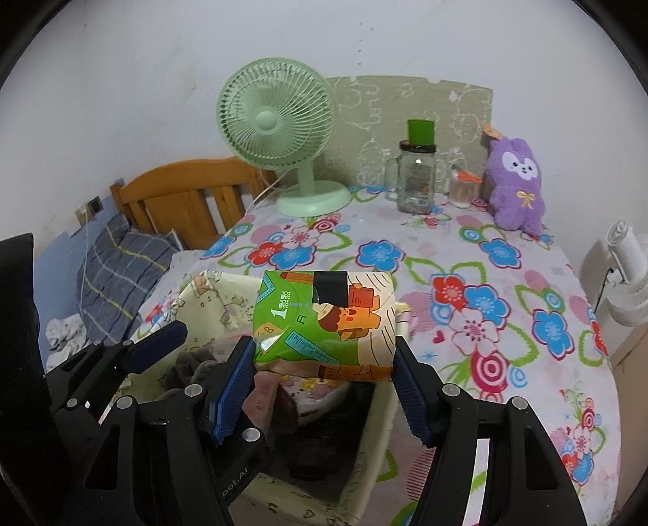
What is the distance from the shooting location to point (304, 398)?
161mm

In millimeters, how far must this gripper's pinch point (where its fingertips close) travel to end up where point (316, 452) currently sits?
78

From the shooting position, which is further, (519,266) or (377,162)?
(377,162)

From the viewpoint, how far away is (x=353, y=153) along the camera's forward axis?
0.556 m

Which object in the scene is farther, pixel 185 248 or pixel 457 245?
pixel 185 248

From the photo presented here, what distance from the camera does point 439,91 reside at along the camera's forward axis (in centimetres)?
38.5

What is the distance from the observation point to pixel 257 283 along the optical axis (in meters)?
0.206

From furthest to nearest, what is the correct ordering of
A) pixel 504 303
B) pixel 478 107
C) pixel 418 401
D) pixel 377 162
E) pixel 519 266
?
pixel 377 162, pixel 478 107, pixel 519 266, pixel 504 303, pixel 418 401

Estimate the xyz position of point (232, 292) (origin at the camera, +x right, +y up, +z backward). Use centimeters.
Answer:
(-8.4, -1.4, -22.4)

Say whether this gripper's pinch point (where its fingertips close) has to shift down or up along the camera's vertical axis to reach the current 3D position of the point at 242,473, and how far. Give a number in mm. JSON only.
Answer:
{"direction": "down", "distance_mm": 35}

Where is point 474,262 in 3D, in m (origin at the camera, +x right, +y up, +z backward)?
(0.237, 0.024, -0.336)

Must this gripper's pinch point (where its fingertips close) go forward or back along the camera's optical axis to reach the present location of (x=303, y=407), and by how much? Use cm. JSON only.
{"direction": "forward", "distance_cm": 2.7}

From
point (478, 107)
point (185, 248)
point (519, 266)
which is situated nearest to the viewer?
point (519, 266)

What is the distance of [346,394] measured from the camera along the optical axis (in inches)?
7.17

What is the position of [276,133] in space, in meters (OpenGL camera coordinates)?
(-0.075, 0.235, -0.355)

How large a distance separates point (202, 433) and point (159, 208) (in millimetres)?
1080

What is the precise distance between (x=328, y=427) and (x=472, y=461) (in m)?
0.136

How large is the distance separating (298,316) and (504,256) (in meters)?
0.390

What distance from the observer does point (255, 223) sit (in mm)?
505

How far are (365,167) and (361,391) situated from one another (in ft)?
1.759

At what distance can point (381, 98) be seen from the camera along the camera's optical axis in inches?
17.41

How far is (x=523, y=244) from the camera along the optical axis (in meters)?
0.356

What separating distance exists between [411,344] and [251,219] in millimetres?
420

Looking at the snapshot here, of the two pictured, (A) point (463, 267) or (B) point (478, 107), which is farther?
(B) point (478, 107)

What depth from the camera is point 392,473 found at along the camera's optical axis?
0.154 meters

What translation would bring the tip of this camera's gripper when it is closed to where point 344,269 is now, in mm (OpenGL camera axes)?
(32, 48, -229)

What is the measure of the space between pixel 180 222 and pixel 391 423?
1.003 meters
